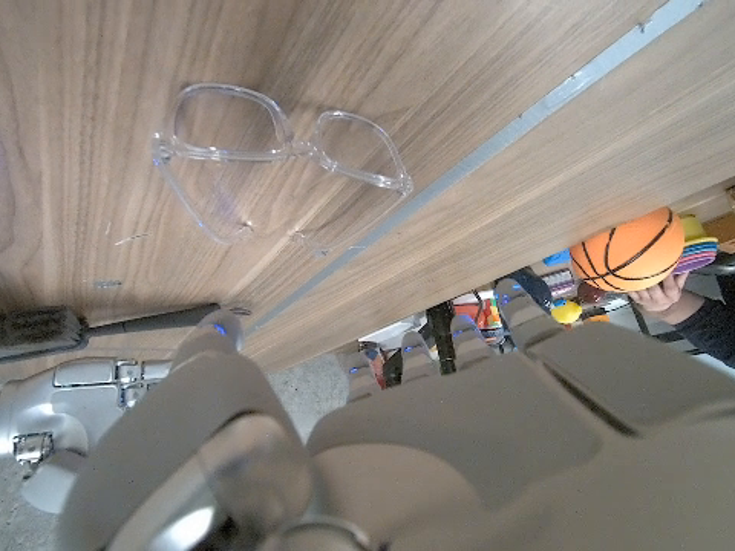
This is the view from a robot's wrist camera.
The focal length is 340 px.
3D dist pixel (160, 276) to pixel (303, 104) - 25 cm.
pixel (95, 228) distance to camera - 26 cm.
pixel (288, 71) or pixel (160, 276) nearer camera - Pixel (288, 71).
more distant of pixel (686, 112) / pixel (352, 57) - Pixel (686, 112).
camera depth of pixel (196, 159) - 22 cm.
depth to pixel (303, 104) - 20 cm.
